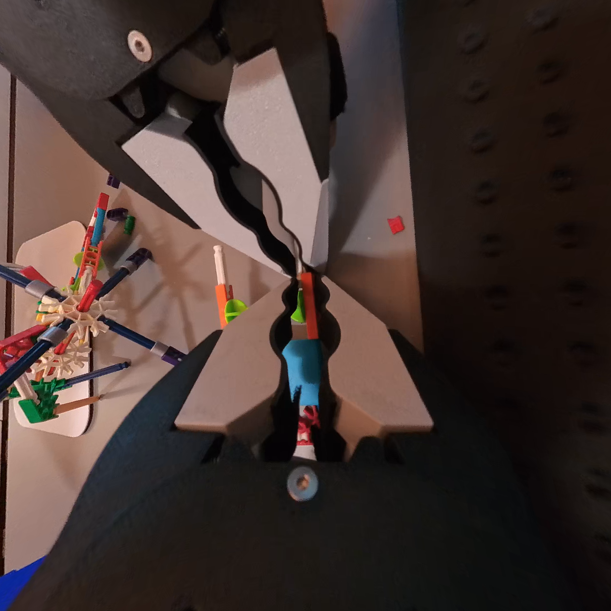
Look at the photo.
the blue panel at (304,373) z distance from camera	14.4 centimetres
point (365,12) depth estimate	15.2 centimetres
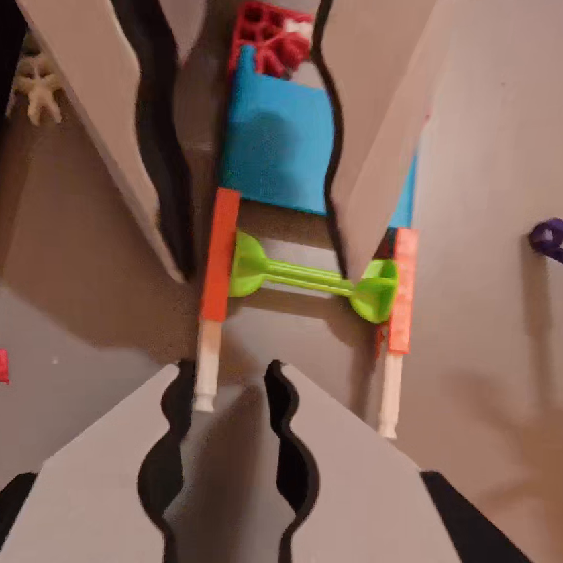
point (533,88) z distance from camera	21.1 centimetres
point (233,391) depth estimate	15.7 centimetres
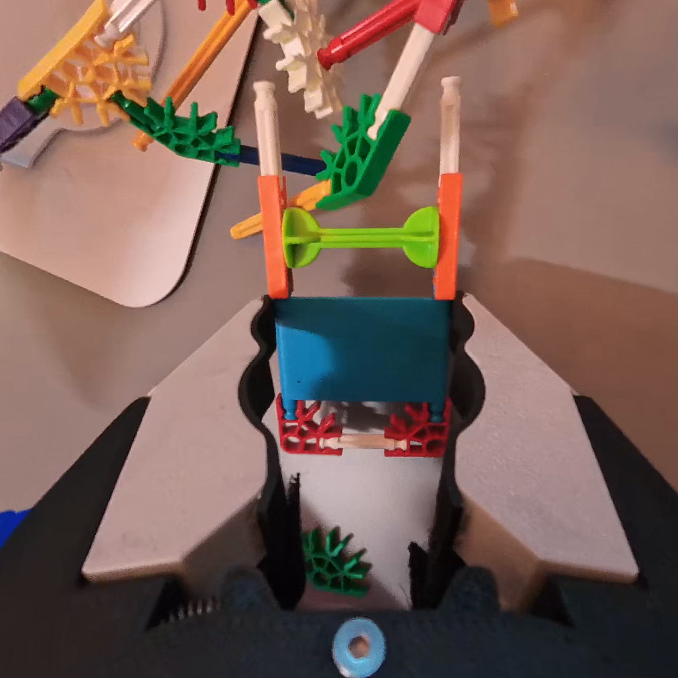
point (205,208) z distance from camera	20.5 centimetres
the lime green rod at (360,238) depth estimate	13.6 centimetres
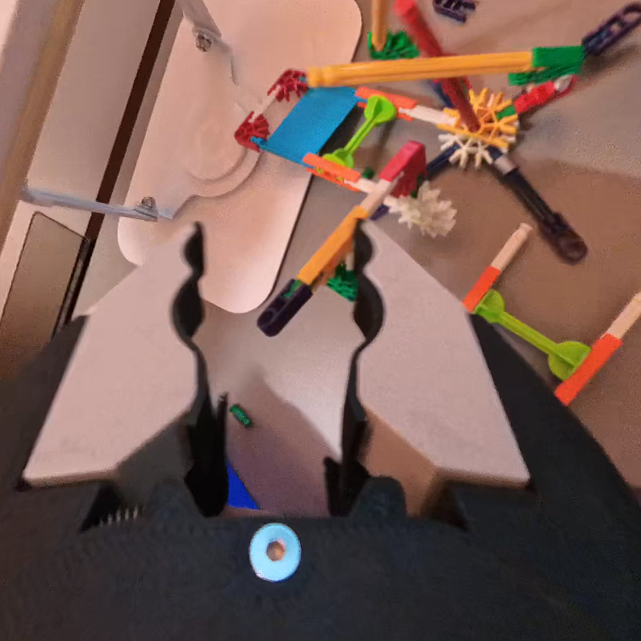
point (319,211) z distance from camera	26.1 centimetres
the rod-and-connector toy model at (420,66) depth estimate	13.1 centimetres
